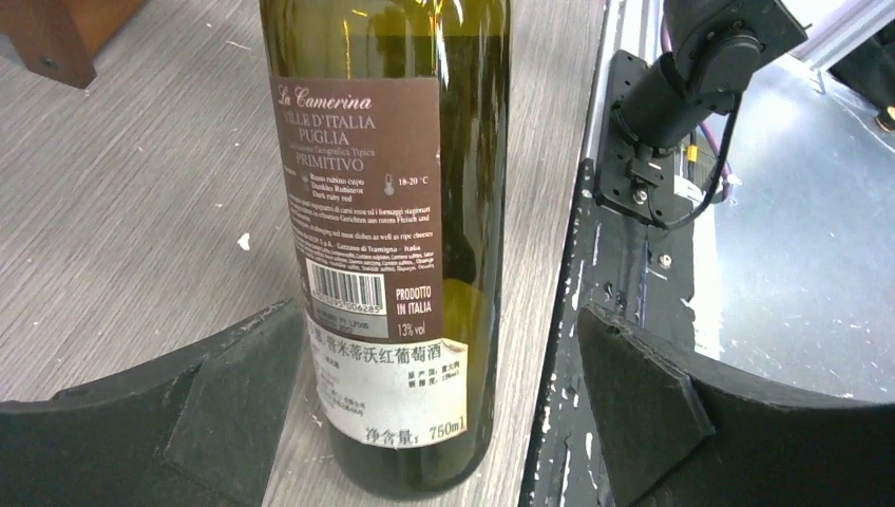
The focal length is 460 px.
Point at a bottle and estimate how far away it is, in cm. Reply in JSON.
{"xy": [389, 68], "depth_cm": 11.6}
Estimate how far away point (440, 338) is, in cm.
14.9
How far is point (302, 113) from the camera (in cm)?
12.4
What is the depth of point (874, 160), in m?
0.536
